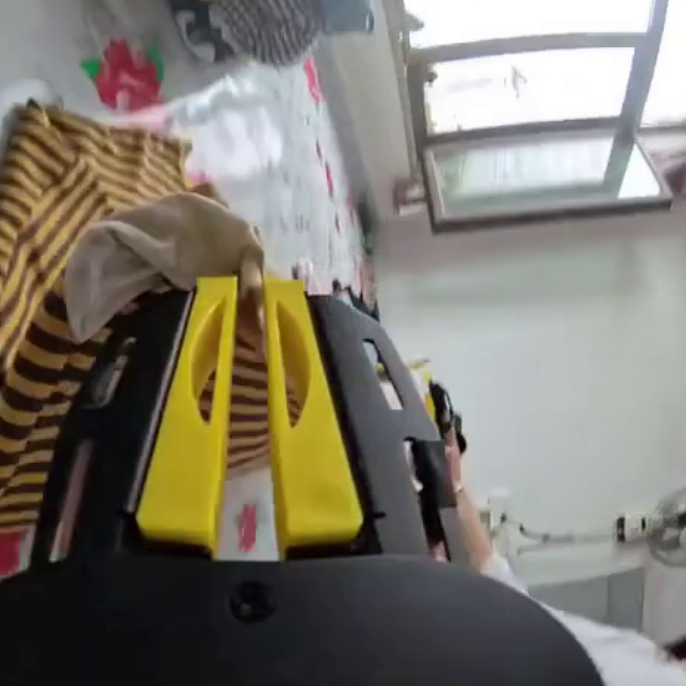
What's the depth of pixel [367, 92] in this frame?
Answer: 5.9 feet
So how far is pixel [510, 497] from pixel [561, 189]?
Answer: 5.7 feet
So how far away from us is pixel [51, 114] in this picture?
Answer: 0.8 feet
